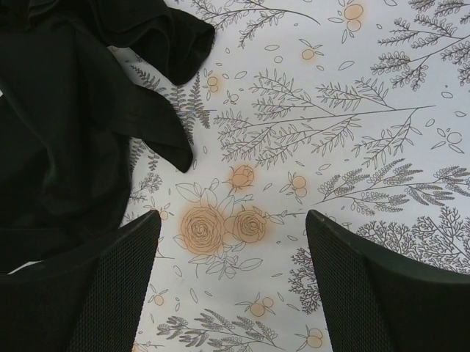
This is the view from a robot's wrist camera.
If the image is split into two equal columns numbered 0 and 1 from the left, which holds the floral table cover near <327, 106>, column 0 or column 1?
column 1
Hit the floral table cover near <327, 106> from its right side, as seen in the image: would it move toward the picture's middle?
yes
